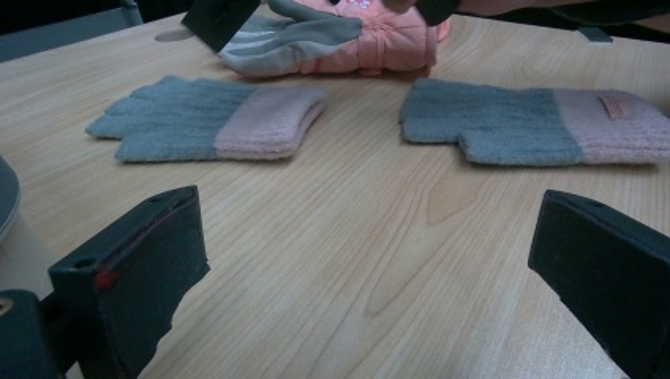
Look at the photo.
Question: What's the distance from my viewpoint to the surface at (634,135)?
Answer: Approx. 8 inches

Question: quick check: the surface at (607,112) or the surface at (640,357) closer to cam?
Answer: The surface at (640,357)

Question: Could you estimate how far the surface at (245,90) is from the camera?
Answer: Approx. 11 inches

Question: distance camera the surface at (122,128)
Answer: Approx. 9 inches

Question: Please report the distance between the lens and the surface at (528,73).
Answer: Approx. 12 inches

Question: Find the real distance, not the image one, between the surface at (634,135) and the surface at (245,90).
Answer: Approx. 10 inches

